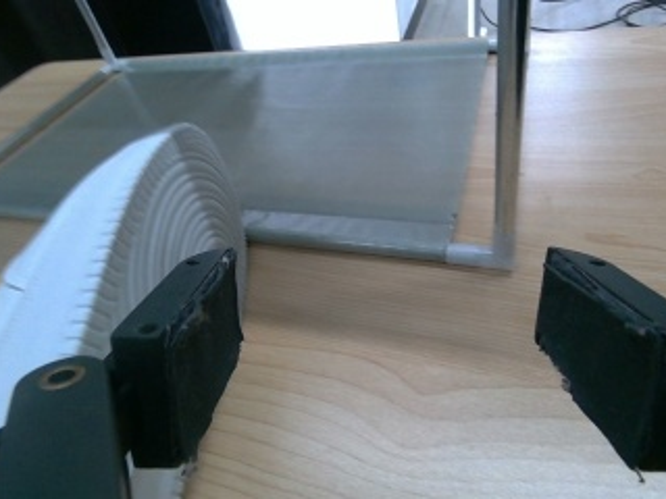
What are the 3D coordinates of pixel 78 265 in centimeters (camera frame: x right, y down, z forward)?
(-8.5, 0.5, 15.3)

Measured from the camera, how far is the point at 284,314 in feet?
0.830

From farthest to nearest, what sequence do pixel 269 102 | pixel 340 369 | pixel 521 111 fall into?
pixel 269 102
pixel 340 369
pixel 521 111

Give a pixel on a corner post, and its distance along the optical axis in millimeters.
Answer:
(510, 125), 179 millimeters

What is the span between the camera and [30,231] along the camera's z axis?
359 millimetres

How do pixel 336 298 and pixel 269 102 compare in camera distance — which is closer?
pixel 336 298

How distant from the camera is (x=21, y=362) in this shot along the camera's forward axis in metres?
0.137

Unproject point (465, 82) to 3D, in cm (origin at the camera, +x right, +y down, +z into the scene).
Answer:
(11.2, -14.2, 37.7)

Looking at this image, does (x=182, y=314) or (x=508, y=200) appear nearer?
(x=182, y=314)

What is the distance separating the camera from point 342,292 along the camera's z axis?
10.05 inches

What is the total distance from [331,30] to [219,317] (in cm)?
212.0

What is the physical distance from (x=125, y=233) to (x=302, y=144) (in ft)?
0.709

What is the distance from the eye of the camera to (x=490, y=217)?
271mm

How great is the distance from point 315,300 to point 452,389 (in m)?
0.090

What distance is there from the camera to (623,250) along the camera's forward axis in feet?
0.775

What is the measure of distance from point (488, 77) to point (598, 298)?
0.349 meters

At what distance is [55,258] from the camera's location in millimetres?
159

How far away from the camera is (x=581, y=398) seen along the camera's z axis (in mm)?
81
